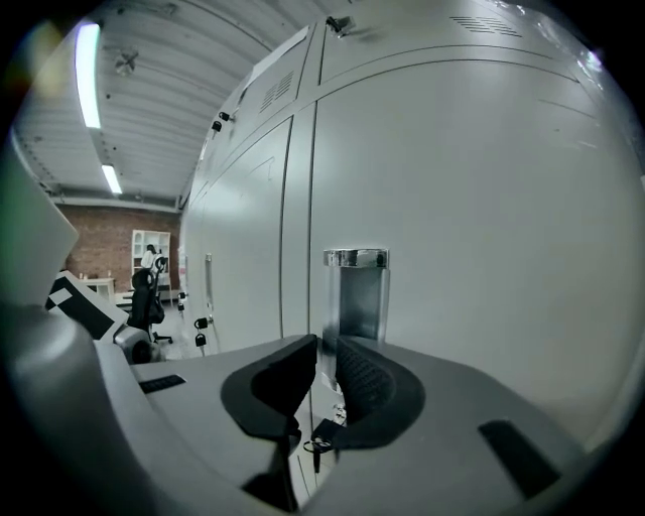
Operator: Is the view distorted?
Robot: Yes, fisheye curving with dark corners
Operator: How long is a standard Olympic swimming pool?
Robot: 50 metres
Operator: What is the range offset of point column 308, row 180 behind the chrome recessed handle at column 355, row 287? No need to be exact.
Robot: Point column 308, row 180 is 2 cm farther back.
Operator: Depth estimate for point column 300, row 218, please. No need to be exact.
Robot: It's 12 cm away.
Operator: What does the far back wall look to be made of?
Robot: Reddish-brown brick
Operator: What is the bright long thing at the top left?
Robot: It is a tube-style ceiling light.
